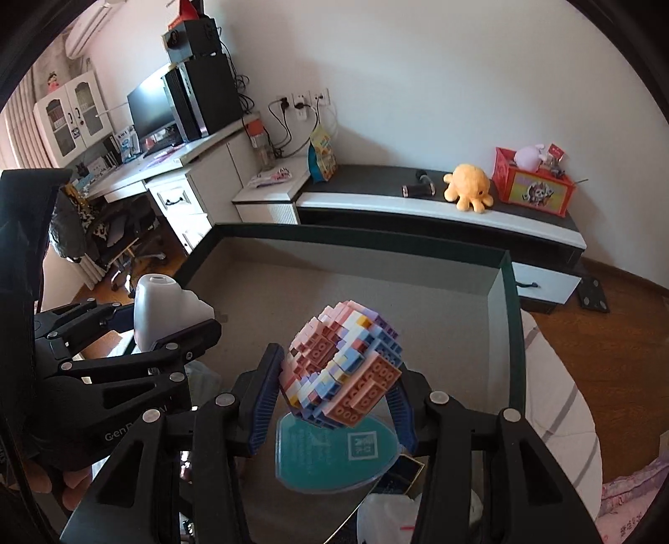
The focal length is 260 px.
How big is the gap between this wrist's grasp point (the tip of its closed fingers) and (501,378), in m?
0.111

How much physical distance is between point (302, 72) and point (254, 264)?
1039 mm

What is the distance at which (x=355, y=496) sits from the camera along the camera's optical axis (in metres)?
0.121

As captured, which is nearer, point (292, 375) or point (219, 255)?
point (292, 375)

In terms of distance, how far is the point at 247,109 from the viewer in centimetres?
99.2

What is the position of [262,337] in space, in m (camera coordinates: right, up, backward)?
(-0.056, -0.043, -0.209)

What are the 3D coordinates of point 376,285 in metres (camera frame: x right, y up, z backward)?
(0.042, 0.001, -0.227)

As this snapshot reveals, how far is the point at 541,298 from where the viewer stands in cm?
82.7

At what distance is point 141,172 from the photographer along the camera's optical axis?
2.633 ft

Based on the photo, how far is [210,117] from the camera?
800 millimetres

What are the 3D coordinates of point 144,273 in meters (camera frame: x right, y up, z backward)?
(-1.351, 0.094, -1.525)

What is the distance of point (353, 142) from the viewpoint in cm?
101.8

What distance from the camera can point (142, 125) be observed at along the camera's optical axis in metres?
0.991

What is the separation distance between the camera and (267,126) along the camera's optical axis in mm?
1041

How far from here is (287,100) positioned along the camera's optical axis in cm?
92.9

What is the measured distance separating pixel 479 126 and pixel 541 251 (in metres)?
0.548

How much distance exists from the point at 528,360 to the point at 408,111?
1.036 m

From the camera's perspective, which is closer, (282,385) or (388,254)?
(282,385)

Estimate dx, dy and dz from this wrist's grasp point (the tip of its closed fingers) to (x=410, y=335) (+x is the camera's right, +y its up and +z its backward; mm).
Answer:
(62, -1, -62)

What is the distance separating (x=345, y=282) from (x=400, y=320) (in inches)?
2.44

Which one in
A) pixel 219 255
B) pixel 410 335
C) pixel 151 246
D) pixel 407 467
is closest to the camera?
pixel 407 467

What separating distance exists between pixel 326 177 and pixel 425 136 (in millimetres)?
463

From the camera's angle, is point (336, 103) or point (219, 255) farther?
point (336, 103)

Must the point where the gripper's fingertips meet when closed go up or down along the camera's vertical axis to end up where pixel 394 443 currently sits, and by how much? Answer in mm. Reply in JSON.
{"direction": "down", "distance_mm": 47}

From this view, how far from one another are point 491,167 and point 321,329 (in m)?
1.171

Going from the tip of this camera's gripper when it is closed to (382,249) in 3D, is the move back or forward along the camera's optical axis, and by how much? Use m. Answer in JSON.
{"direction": "forward", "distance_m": 0.075}

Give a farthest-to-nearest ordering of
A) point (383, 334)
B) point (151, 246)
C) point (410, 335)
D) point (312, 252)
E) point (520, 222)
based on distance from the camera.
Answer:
point (151, 246), point (520, 222), point (312, 252), point (410, 335), point (383, 334)
